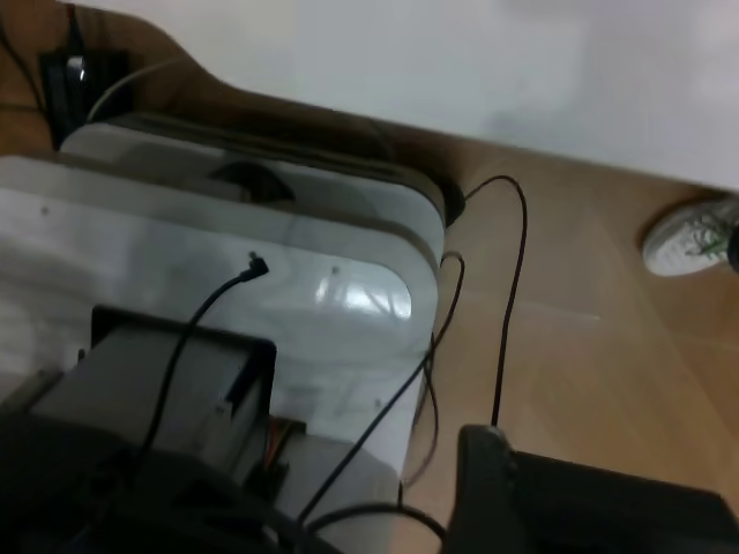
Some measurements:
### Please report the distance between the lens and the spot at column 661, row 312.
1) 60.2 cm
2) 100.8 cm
2

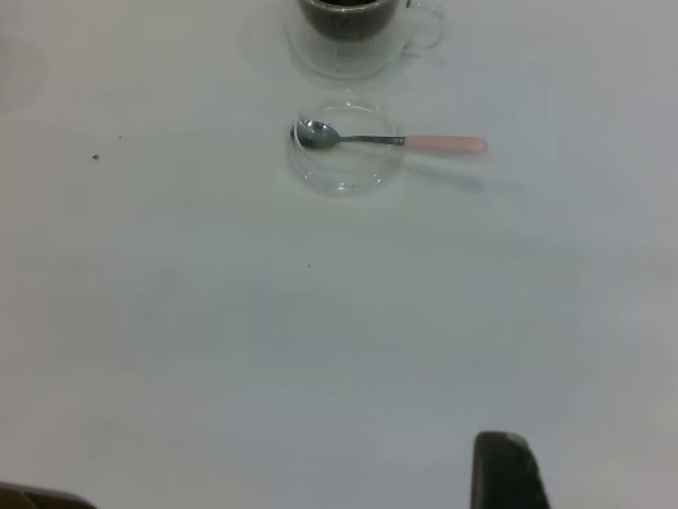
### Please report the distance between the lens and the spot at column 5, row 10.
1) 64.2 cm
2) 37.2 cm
1

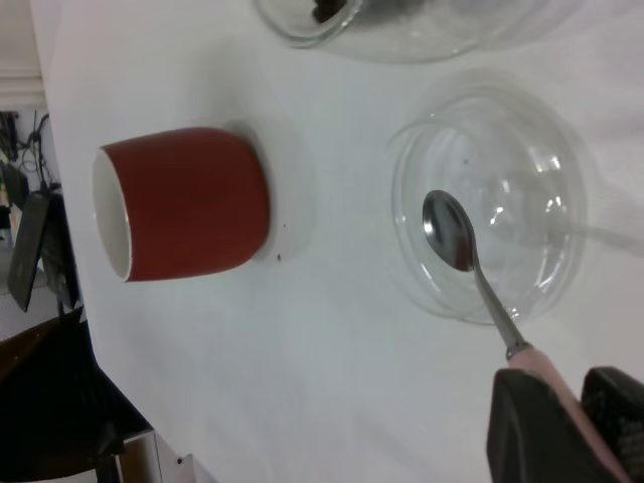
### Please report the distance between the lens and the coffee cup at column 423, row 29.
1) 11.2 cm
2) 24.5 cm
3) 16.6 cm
2

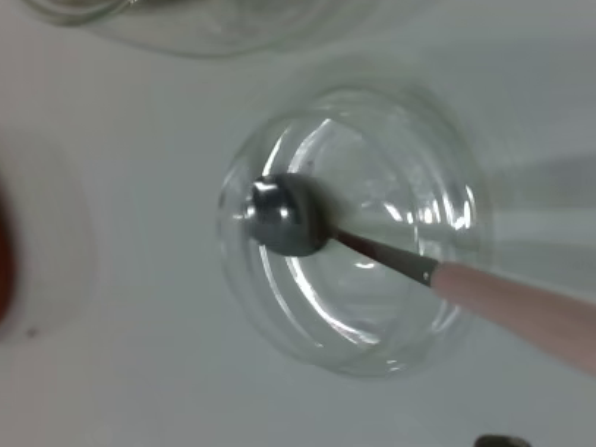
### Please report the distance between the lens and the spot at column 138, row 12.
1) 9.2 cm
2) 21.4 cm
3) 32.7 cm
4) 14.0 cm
3

